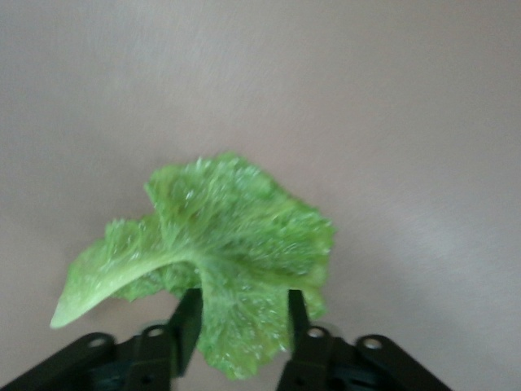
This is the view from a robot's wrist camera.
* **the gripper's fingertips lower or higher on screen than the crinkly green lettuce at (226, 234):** Lower
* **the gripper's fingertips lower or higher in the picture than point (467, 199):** Lower
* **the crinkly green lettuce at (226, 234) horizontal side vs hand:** Left
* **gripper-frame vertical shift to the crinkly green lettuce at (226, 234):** Up: 4.0 cm
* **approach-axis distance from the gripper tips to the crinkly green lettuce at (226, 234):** 2.5 cm
